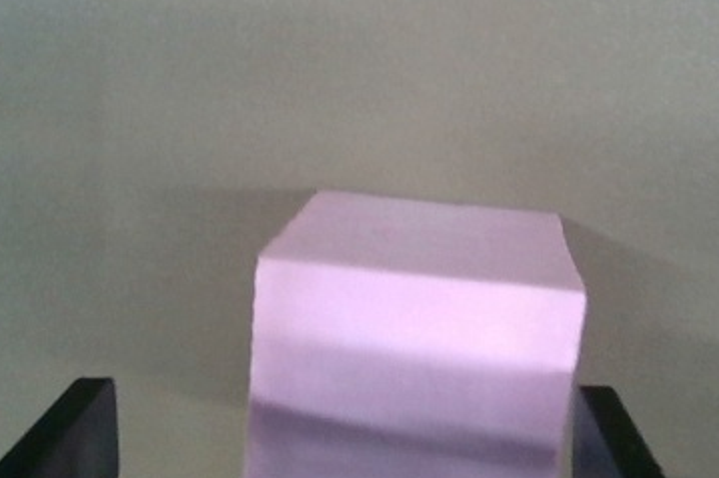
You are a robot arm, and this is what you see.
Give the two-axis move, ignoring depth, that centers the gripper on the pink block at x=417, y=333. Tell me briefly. About 15 mm right and 27 mm up.
